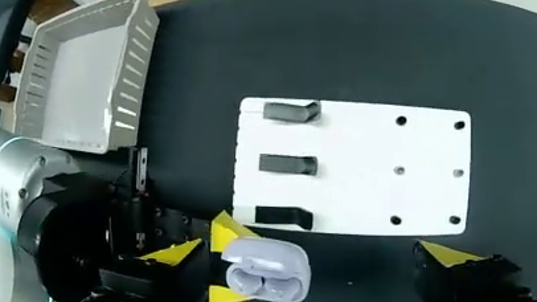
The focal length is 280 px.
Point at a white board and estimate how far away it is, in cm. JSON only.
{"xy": [392, 176], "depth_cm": 32.5}
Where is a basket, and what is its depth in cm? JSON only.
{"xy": [86, 61], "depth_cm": 39.1}
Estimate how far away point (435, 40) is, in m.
0.346
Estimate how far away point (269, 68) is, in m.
0.358
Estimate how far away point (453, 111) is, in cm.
32.7
